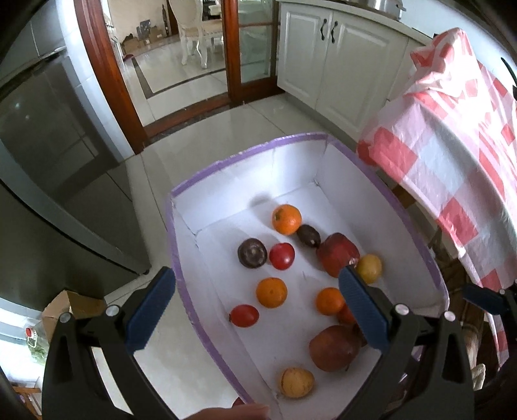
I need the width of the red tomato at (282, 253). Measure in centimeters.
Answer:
3.5cm or so.
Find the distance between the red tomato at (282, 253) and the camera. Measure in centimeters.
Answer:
Estimated at 26.4cm.
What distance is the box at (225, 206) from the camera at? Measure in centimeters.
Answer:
It's roughly 29.4cm from the lens.
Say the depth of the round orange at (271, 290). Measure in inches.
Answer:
Approximately 9.3in.
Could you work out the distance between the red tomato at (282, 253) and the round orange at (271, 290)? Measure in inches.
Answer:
The distance is about 2.1in.
